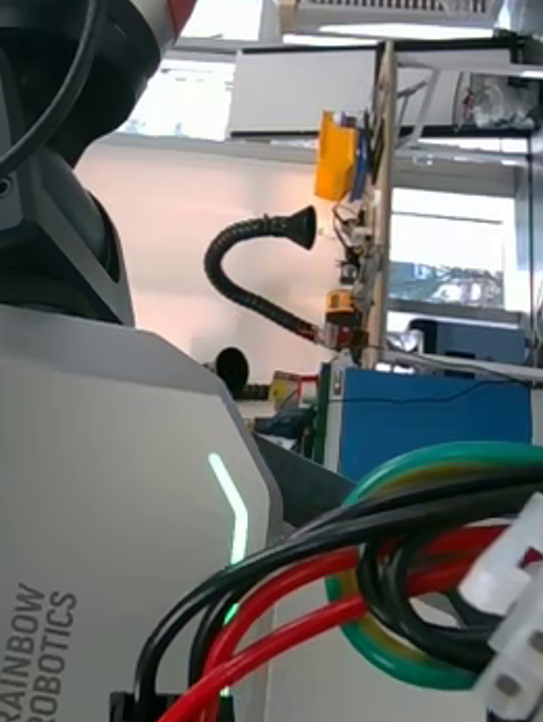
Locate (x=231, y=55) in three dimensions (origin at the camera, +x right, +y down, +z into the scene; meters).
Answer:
(-0.207, -1.517, 4.227)

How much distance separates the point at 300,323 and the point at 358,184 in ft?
2.242

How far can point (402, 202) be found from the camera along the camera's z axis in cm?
400.2

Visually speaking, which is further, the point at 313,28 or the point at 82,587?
the point at 313,28

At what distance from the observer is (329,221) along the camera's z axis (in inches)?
143.72

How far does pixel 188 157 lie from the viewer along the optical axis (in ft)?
13.073

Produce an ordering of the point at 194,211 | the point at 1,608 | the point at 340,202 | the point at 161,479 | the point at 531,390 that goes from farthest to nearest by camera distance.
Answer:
the point at 194,211 > the point at 340,202 > the point at 531,390 > the point at 161,479 > the point at 1,608

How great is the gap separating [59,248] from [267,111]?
3804 millimetres

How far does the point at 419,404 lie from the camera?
2.699 metres

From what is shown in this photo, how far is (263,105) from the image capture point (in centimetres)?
396.1

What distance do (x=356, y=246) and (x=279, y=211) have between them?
27.06 inches

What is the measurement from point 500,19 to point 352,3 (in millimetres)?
633

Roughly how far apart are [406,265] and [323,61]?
1023 mm

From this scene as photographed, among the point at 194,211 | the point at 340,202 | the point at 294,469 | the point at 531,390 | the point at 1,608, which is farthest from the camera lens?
the point at 194,211

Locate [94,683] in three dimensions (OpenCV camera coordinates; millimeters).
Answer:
(-47, 87, 210)

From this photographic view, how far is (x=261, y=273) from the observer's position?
3608mm

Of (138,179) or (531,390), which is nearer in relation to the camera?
(531,390)

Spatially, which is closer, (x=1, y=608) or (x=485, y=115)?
(x=1, y=608)

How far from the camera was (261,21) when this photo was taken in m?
4.286

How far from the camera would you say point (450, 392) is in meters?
2.721

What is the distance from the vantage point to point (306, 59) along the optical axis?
3986mm

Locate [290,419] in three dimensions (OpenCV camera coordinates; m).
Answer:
(0.062, 0.209, 2.905)

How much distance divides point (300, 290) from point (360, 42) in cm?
125.2
